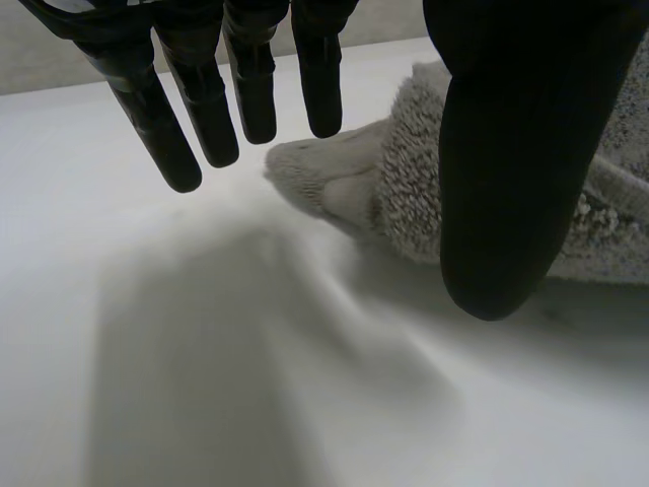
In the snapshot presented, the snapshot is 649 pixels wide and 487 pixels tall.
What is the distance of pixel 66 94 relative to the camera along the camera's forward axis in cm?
53.8

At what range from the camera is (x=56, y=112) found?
1.581ft

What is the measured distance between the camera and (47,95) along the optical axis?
0.535 metres

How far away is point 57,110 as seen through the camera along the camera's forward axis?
0.488 m

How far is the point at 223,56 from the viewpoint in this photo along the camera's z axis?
2.207 feet

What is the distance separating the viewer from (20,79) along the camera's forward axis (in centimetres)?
56.9

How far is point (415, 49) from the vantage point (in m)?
0.737

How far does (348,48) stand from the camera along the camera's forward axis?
75.7cm

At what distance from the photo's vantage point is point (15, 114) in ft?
1.551
